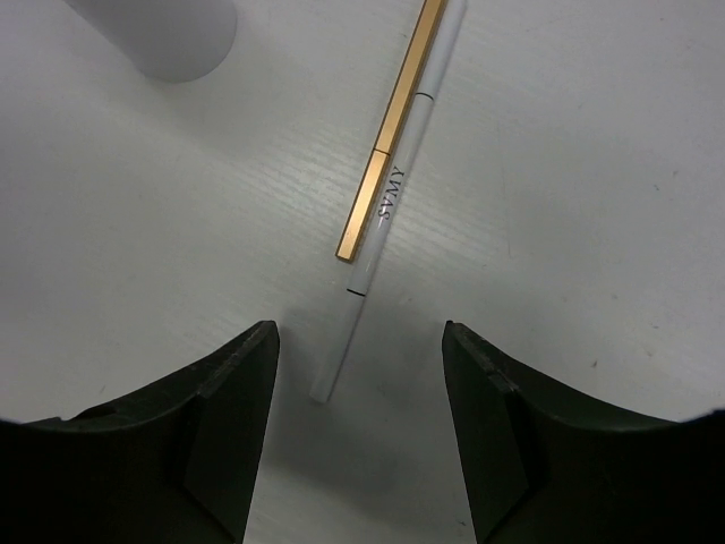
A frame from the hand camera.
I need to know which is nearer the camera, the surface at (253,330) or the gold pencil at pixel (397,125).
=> surface at (253,330)
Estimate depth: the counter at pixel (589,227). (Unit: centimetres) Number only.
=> 15.7
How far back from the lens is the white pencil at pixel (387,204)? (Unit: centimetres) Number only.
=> 15.8
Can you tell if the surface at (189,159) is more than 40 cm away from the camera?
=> No.
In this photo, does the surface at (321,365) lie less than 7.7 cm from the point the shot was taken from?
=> No.
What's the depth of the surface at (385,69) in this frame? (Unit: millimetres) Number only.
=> 160
